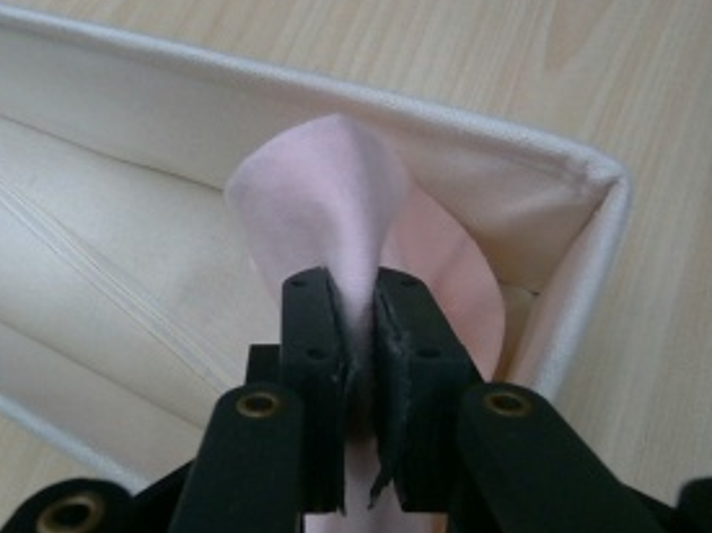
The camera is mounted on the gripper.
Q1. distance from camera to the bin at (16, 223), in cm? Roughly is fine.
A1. Close to 24 centimeters.

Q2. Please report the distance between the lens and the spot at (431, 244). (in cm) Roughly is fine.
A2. 15 centimeters.

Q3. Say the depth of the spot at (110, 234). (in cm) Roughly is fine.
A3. Approximately 23 centimeters.

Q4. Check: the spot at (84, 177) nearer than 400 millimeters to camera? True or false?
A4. True.

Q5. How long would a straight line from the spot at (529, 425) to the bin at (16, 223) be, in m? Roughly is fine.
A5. About 0.25 meters, straight-line.

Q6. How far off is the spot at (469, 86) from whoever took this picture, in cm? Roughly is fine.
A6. 25 centimeters from the camera.

